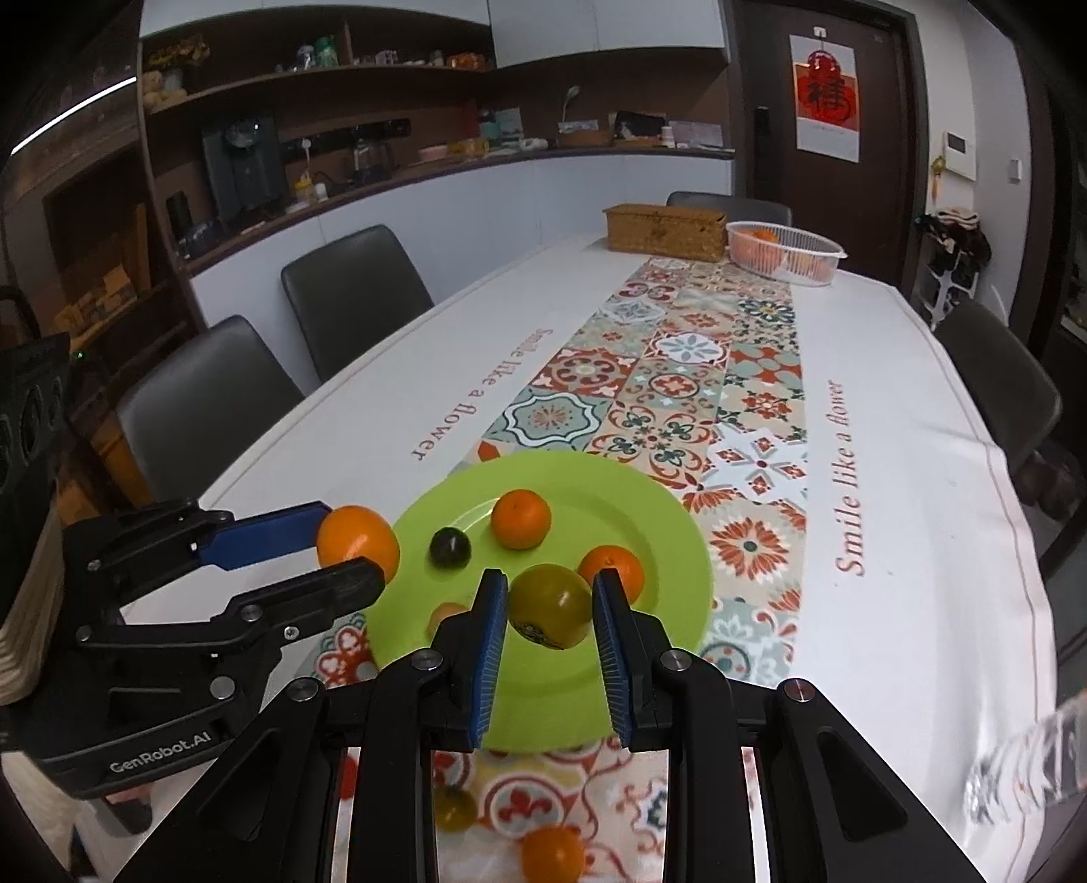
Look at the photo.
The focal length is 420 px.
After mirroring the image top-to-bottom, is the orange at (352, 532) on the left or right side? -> left
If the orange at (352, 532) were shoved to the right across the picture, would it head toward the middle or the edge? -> the middle
